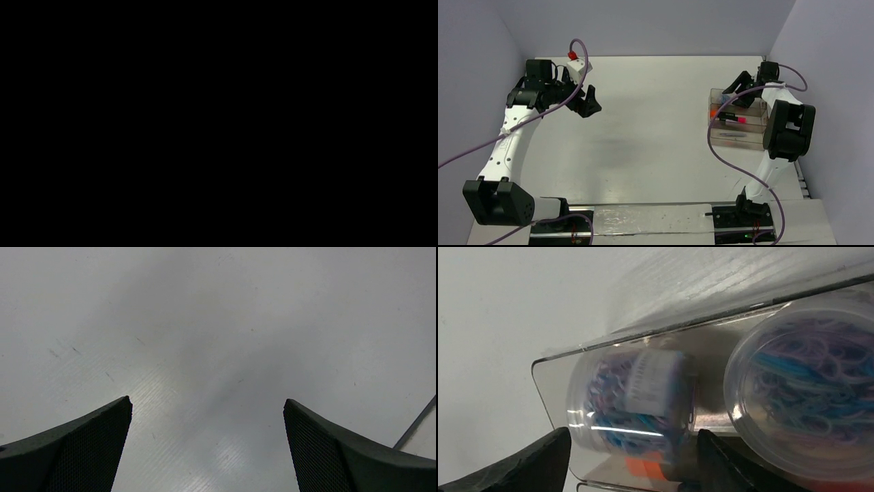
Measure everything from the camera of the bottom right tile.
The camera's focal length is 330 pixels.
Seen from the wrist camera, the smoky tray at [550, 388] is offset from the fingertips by 7.8 centimeters left.
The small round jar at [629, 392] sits 2.0 centimeters from the gripper's fingertips.
